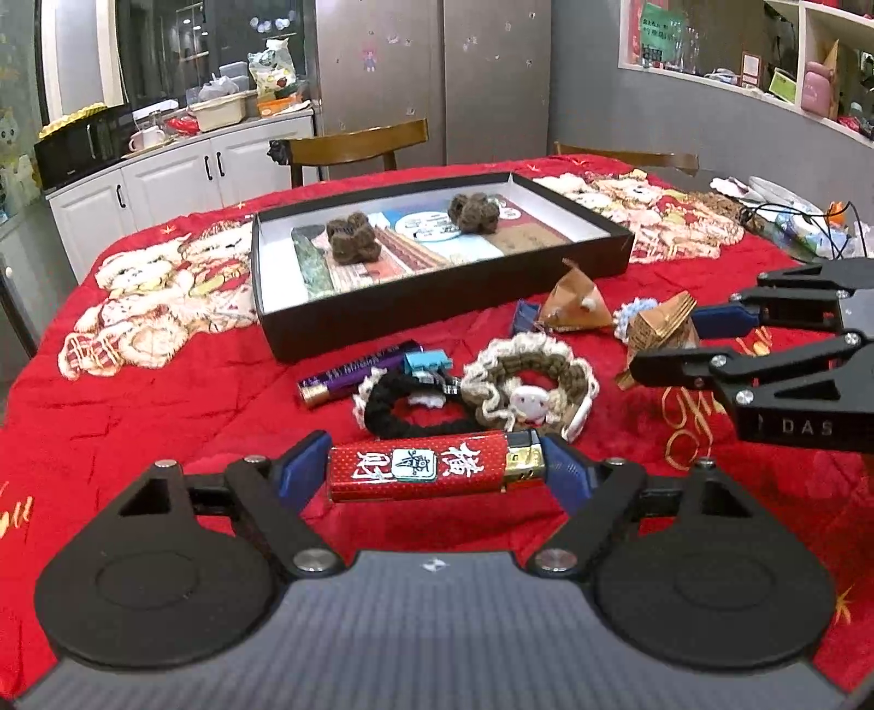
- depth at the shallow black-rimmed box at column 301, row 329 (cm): 26
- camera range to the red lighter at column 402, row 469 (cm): 14
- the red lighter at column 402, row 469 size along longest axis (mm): 78
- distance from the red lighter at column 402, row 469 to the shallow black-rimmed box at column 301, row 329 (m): 0.15
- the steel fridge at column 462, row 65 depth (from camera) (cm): 126
